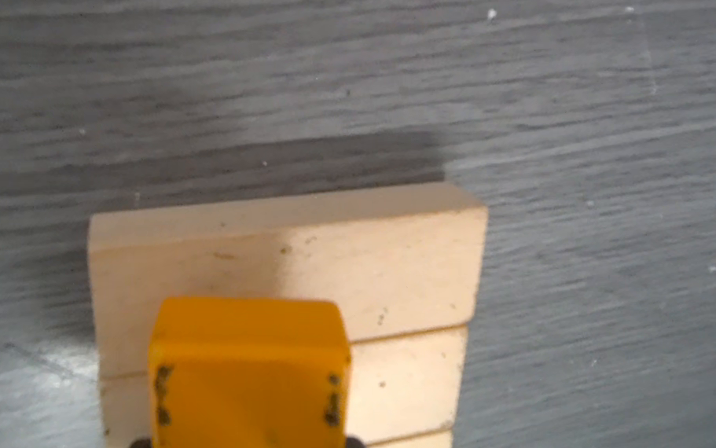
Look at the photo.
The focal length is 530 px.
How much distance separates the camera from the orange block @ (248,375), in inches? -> 2.9 in.
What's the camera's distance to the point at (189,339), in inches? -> 2.8 in.
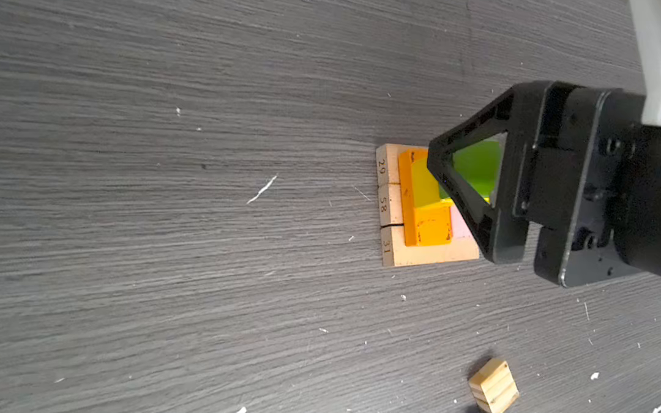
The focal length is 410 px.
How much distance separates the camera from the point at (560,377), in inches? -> 12.7 in.
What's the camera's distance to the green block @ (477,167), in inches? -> 8.0 in.
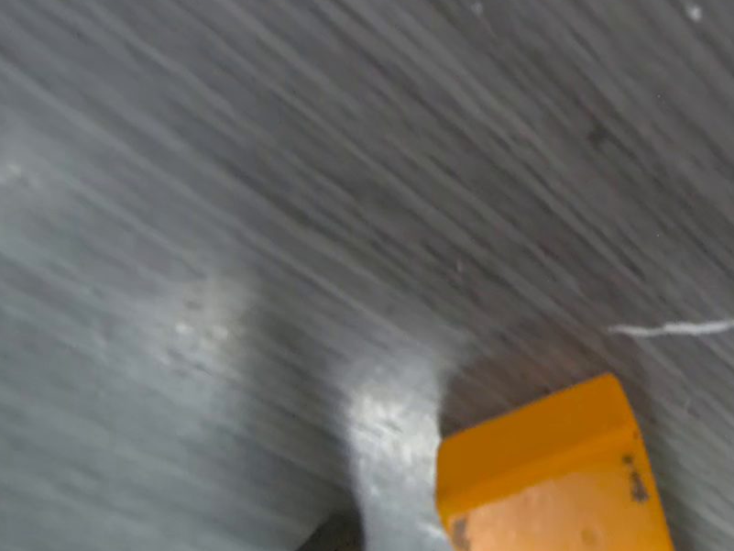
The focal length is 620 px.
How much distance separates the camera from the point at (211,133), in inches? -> 3.2 in.
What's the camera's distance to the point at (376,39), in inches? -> 2.9 in.
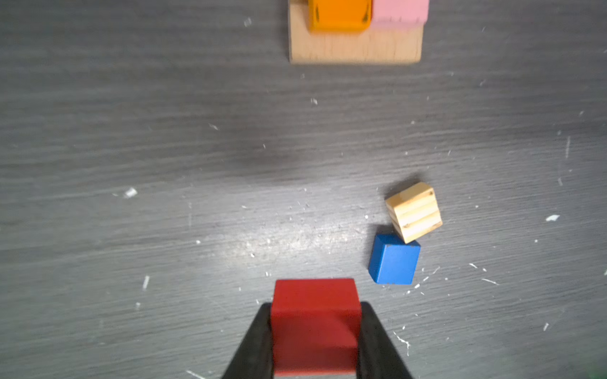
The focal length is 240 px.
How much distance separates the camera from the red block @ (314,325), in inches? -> 3.2 in.
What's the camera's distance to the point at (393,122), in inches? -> 6.2 in.
